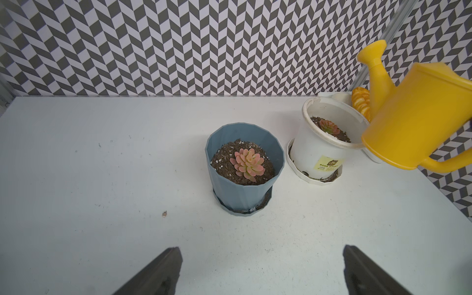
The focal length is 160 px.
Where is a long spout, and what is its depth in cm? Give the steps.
Location: (382, 86)
Opposite edges: (370, 44), (384, 102)
Size in the image = √((384 - 370)² + (102 - 44)²) = 60 px
Real size ≈ 9.6 cm
Distance = focal length × real size / size in the image = 160 × 9.6 / 60 = 25.6 cm
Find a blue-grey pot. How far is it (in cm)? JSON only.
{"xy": [238, 197], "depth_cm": 29.7}
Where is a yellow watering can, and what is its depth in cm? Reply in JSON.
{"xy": [420, 111], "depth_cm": 22.2}
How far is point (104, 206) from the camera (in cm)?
31.3
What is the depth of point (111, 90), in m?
0.512
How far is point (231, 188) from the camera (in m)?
0.279
